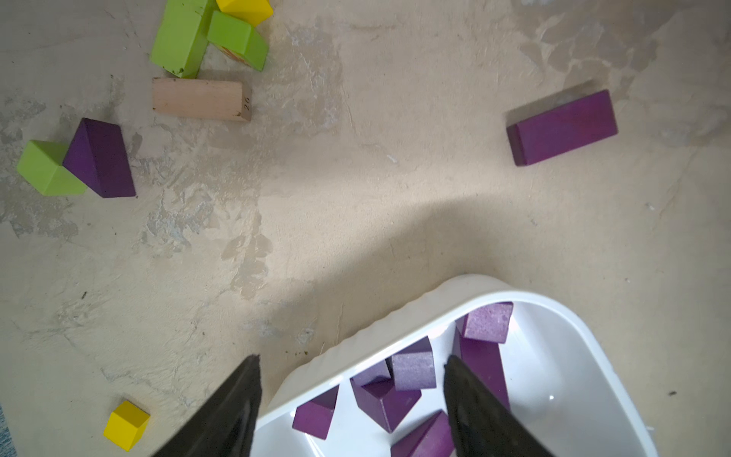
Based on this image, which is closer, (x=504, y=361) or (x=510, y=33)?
(x=510, y=33)

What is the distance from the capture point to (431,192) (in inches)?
7.88

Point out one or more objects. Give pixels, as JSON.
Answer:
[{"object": "storage bin", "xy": [379, 336]}]

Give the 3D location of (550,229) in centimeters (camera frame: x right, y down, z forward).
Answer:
(15.0, 0.6, 19.4)

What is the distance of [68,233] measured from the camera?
0.793 ft

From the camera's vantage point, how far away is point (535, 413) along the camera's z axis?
0.695 feet

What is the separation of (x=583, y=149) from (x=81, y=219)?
1.402 feet

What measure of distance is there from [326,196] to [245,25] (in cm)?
12.1

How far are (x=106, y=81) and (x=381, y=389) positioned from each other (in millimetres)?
330

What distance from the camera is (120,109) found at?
21.9cm

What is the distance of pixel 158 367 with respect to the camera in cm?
24.9

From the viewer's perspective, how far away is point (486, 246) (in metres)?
0.201

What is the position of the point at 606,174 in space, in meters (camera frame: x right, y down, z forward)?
(0.184, -0.032, 0.185)

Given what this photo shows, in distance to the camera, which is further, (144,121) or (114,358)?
(114,358)

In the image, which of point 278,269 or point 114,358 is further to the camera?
point 114,358

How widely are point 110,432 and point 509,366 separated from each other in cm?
37.4

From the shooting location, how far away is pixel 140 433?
0.256 m

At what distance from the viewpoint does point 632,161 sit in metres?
0.182
